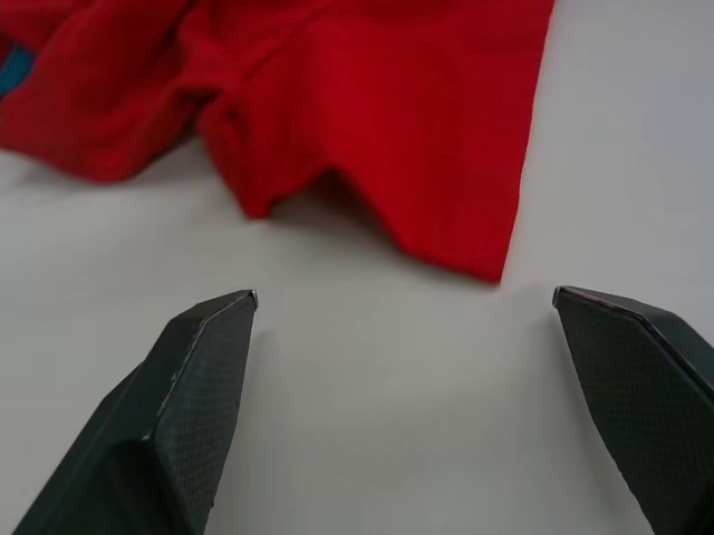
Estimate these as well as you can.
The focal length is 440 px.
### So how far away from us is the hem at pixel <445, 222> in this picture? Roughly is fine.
It's 11 centimeters away.

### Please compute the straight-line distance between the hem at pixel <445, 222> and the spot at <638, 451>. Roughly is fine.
That's roughly 6 centimeters.

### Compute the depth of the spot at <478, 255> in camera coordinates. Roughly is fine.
It's about 11 centimeters away.

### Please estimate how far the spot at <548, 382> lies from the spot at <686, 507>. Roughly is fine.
Best guess: 3 centimeters.

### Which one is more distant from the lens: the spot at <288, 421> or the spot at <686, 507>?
The more distant is the spot at <288, 421>.

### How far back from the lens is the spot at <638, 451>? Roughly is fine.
It's about 7 centimeters away.

